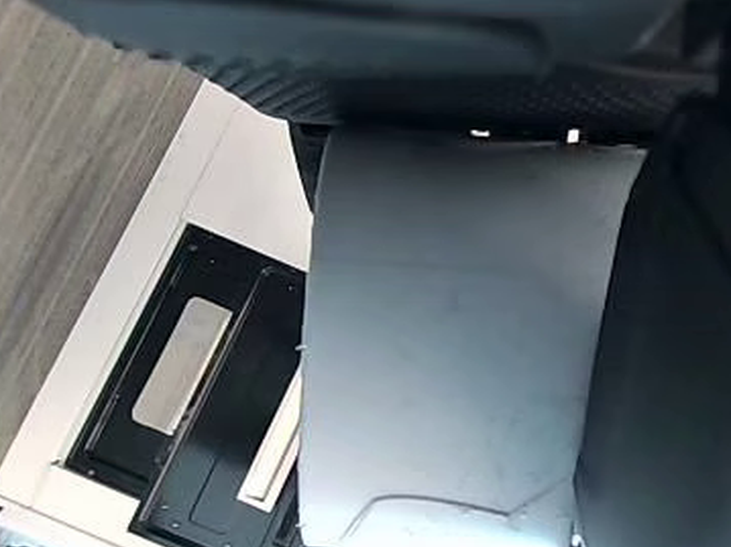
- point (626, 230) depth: 5.9 cm
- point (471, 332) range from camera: 7.3 cm
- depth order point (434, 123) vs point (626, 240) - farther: Point (434, 123)
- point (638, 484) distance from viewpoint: 5.4 cm
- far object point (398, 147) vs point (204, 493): Point (204, 493)
